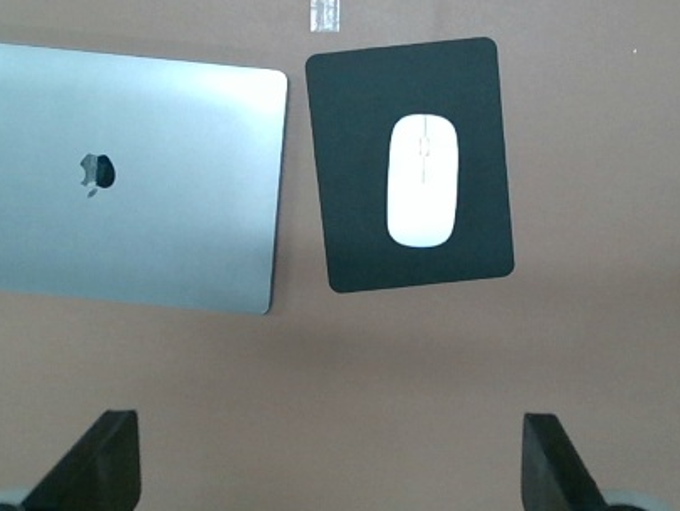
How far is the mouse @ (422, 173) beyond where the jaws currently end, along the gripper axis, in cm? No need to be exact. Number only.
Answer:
40
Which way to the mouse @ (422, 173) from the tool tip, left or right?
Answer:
right
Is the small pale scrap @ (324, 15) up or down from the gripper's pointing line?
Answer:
up
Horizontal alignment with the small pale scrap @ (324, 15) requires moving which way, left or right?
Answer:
left
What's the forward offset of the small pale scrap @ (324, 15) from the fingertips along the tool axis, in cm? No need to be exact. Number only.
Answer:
40
